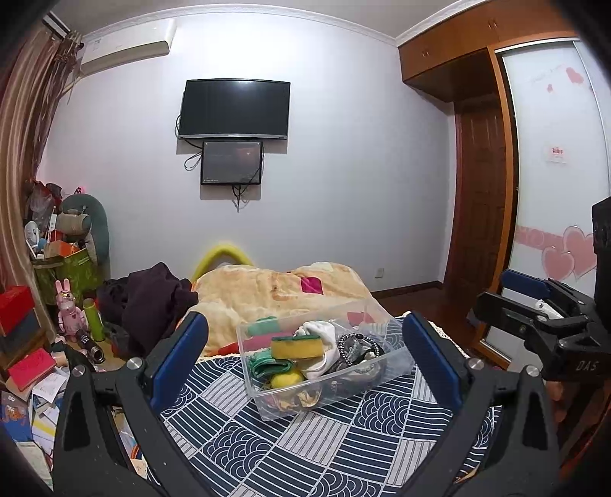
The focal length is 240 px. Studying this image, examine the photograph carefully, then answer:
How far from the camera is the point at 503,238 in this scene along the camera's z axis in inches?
40.20

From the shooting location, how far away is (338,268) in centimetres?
102.9

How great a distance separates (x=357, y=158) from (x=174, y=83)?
150.4cm

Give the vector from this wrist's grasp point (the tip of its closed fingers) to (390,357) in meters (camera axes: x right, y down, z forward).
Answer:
(0.119, 0.120, 0.158)

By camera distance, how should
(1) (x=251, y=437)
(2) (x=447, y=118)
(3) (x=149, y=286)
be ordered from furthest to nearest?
(2) (x=447, y=118) > (3) (x=149, y=286) > (1) (x=251, y=437)

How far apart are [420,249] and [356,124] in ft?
4.385

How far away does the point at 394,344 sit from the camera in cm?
37.1

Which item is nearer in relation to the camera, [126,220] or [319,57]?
[126,220]

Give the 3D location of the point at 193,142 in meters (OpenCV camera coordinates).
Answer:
(-0.750, -0.697, 1.328)

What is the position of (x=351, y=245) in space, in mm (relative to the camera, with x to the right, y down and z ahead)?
(365, -17, 1868)

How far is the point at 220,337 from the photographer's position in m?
0.623

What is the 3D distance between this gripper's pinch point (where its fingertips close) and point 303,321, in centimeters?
30.0

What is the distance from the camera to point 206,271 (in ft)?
5.037

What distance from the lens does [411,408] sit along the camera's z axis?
256 mm

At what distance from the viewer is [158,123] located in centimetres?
120.5

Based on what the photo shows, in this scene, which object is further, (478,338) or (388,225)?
(388,225)

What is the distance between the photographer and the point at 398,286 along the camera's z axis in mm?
2160

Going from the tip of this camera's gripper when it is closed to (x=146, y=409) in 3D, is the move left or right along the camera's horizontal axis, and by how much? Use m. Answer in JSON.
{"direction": "left", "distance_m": 0.047}

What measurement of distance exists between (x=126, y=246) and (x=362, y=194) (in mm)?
1845

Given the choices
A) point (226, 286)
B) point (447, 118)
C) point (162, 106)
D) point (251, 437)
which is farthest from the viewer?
point (447, 118)

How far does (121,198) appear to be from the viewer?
1235 millimetres

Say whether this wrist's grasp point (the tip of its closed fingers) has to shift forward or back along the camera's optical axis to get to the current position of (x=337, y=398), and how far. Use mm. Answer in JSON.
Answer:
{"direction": "forward", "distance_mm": 154}

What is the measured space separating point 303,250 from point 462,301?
5.597 feet

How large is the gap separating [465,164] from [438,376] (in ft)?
8.277

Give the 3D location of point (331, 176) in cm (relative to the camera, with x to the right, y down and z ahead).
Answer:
(19.2, -52.5, 168.1)

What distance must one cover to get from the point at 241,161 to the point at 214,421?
4.670 ft
